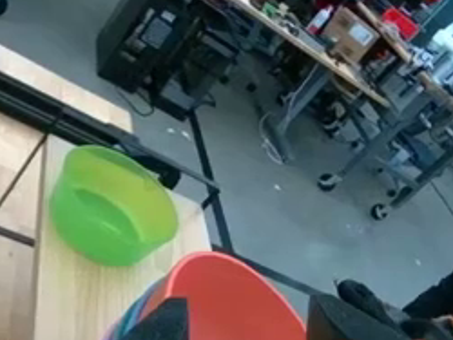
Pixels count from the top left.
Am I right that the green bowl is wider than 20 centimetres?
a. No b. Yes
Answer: a
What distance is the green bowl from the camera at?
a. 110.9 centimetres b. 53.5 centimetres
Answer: b
